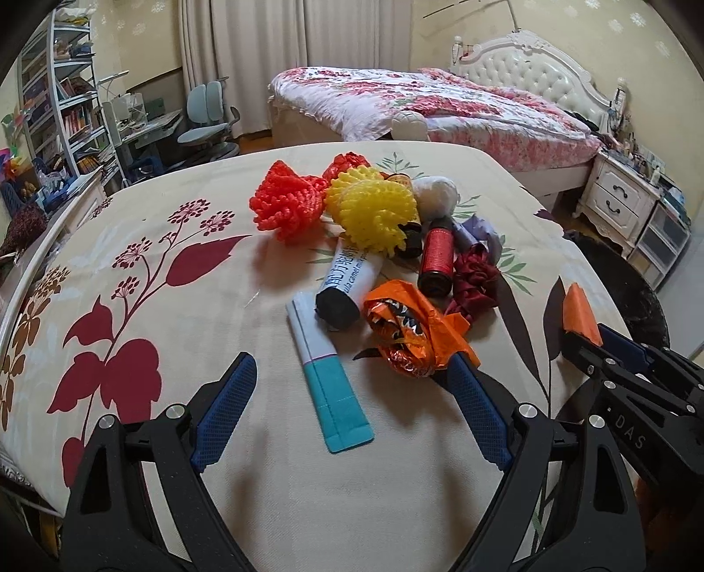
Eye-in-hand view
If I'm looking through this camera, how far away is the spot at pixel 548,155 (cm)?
About 90.4cm.
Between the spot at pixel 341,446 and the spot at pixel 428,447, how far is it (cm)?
Around 4.4cm, point to point.
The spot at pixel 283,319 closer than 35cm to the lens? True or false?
True.
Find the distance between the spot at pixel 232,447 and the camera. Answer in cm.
11.5cm, roughly.
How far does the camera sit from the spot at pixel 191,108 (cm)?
It's roughly 173.4cm from the lens.
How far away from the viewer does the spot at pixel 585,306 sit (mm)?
Approximately 136mm.
